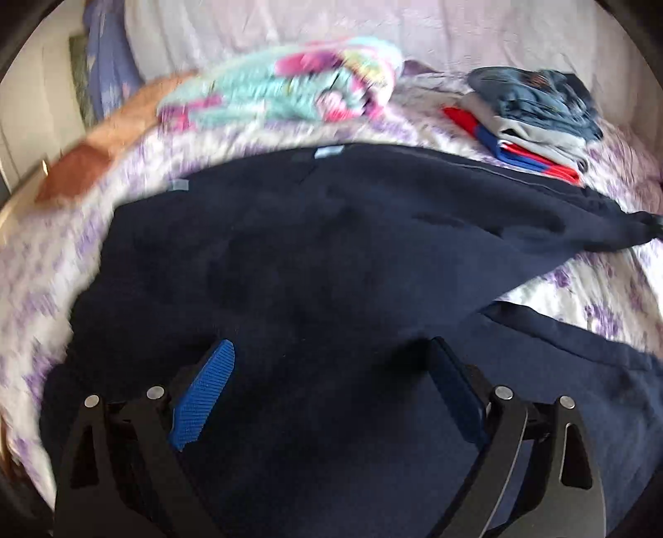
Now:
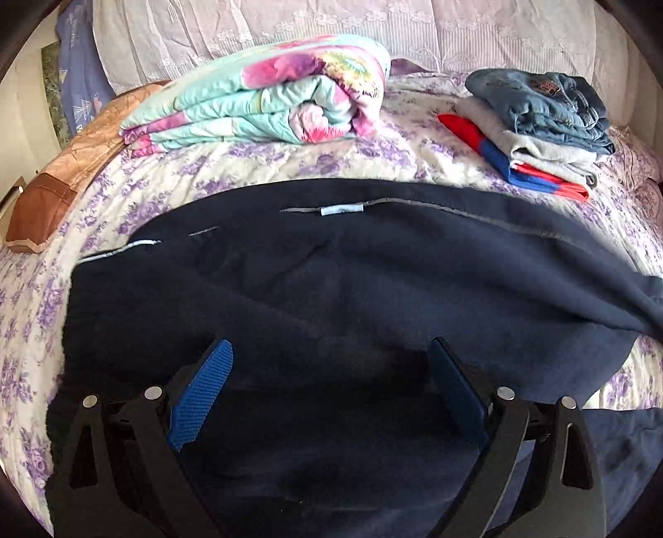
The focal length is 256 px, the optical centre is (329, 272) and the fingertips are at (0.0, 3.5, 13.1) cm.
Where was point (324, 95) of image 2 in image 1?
[342, 84]
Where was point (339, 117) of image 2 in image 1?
[354, 102]
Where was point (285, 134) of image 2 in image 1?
[309, 113]
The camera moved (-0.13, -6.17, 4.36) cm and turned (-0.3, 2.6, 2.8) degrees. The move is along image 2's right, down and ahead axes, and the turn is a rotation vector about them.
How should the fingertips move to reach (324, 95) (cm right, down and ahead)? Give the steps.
Same point in image 1: (342, 84)
Lens distortion: too large to triangulate
Depth ≈ 23.5 cm
Right of the camera ≈ -0.6 cm
Down from the camera ≈ -19.7 cm
From the fingertips = (right, down, depth) - fingertips = (-0.6, -19.7, 23.5) - (0.0, 3.5, 13.1) = (-0.6, -23.2, 10.4) cm
Would closing now pinch that exact spot? no
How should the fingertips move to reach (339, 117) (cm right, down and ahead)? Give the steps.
Same point in image 1: (354, 102)
Lens distortion: too large to triangulate
Depth ≈ 25.5 cm
Right of the camera ≈ 1.1 cm
Down from the camera ≈ -17.9 cm
From the fingertips = (right, down, depth) - fingertips = (1.1, -17.9, 25.5) - (0.0, 3.5, 13.1) = (1.1, -21.4, 12.4) cm
Would closing now pinch that exact spot? no
